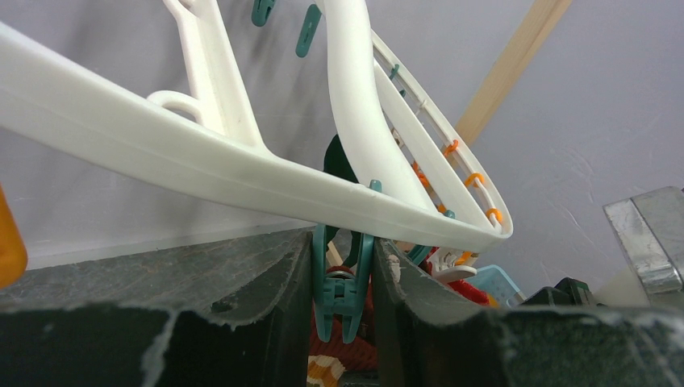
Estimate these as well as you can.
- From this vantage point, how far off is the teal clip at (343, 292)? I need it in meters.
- 0.131 meters.
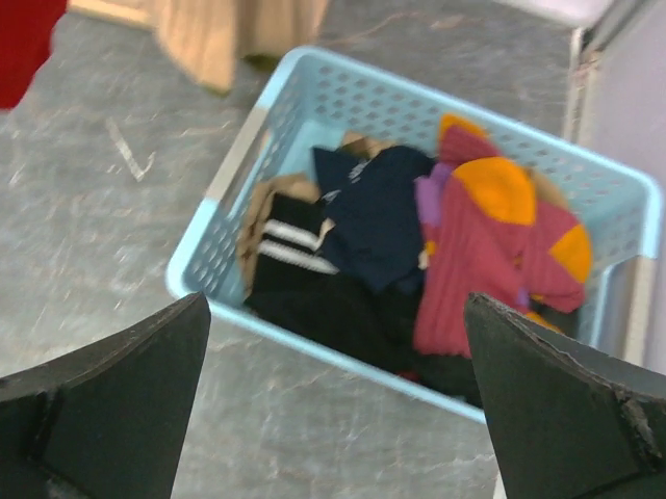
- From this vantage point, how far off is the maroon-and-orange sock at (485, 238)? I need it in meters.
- 0.318 meters.
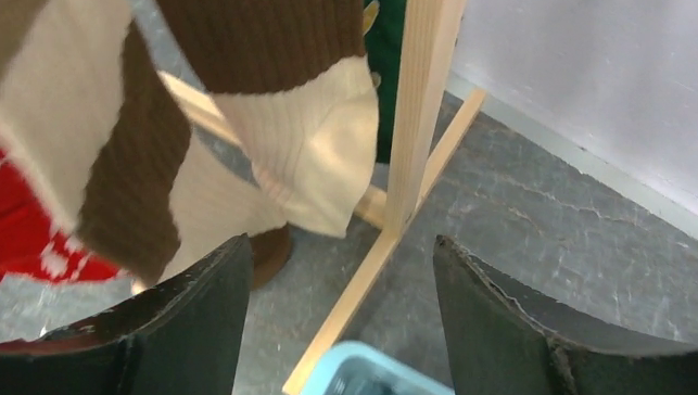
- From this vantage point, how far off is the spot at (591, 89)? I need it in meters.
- 0.351 meters.
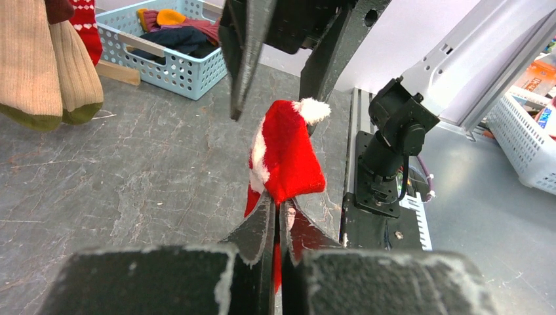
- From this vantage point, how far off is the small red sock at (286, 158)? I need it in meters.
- 0.127 meters.
